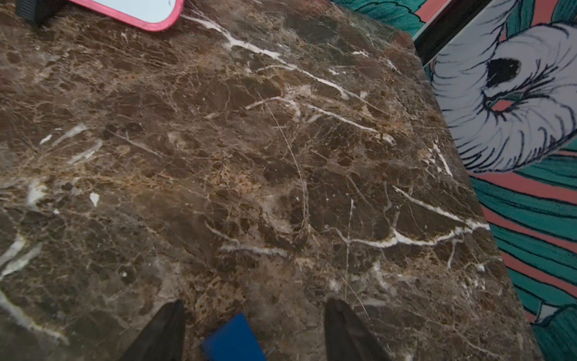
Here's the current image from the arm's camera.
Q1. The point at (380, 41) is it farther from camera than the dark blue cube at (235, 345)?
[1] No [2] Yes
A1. 2

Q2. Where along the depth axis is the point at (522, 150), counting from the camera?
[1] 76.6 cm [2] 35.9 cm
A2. 2

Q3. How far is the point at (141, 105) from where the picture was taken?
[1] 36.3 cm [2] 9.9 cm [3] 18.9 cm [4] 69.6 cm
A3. 3

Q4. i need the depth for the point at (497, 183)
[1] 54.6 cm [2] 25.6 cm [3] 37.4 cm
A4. 3

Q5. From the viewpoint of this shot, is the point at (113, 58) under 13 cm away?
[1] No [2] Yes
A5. 1

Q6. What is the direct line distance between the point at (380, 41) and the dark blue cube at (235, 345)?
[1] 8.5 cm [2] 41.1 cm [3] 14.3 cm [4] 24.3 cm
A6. 2

